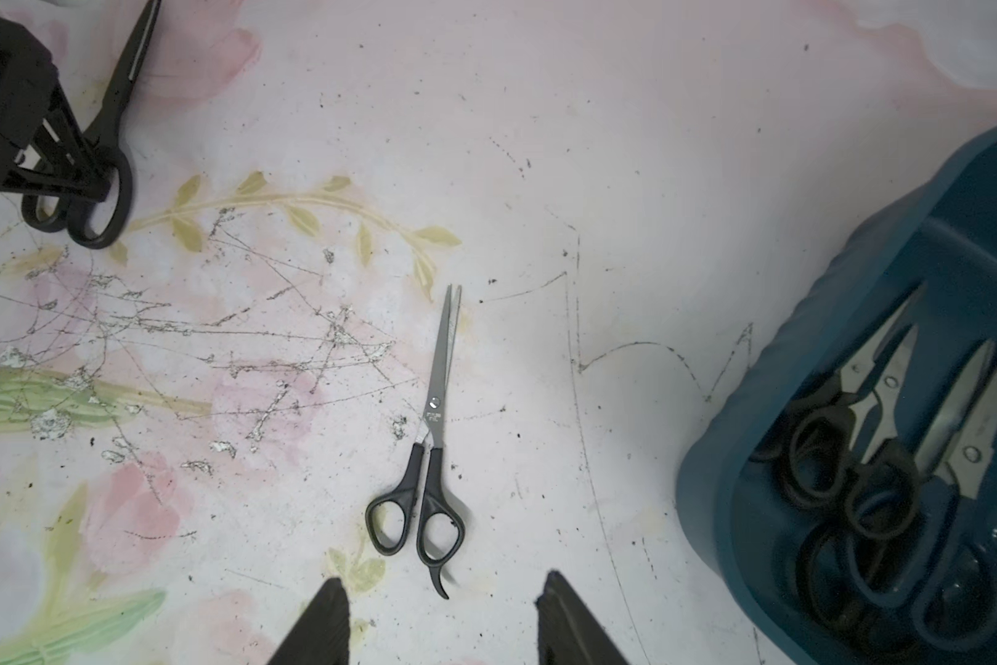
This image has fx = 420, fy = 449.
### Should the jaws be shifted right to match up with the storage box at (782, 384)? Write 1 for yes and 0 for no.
1

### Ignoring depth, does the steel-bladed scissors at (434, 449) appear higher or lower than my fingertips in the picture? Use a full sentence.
The steel-bladed scissors at (434, 449) is higher in the picture.

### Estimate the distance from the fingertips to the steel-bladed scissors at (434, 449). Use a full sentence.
The steel-bladed scissors at (434, 449) are located 14.6cm from the end effector's fingertips.

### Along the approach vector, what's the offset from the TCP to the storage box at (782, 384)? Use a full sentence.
For the fingertips to be even with the storage box at (782, 384), the arm must advance 9.0cm.

